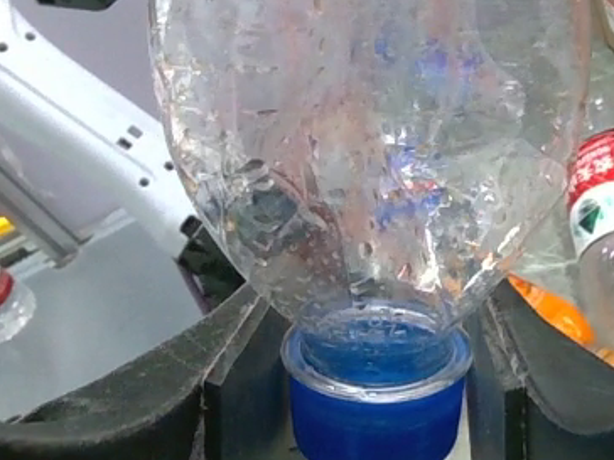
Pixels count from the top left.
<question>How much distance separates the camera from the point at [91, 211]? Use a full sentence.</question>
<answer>The point at [91, 211] appears at a camera distance of 0.804 m.</answer>
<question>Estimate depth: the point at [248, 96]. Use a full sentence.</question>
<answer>The point at [248, 96] appears at a camera distance of 0.090 m.</answer>
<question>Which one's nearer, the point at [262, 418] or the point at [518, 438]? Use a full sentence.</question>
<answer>Of the point at [262, 418] and the point at [518, 438], the one in front from the camera's view is the point at [518, 438].</answer>
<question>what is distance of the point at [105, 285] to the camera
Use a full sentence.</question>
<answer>Looking through the camera, the point at [105, 285] is about 0.752 m away.</answer>
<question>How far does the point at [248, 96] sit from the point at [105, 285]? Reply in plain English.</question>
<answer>Straight-line distance, the point at [105, 285] to the point at [248, 96]: 0.691 m.</answer>
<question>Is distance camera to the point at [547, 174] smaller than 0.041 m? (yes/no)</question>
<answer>No.</answer>
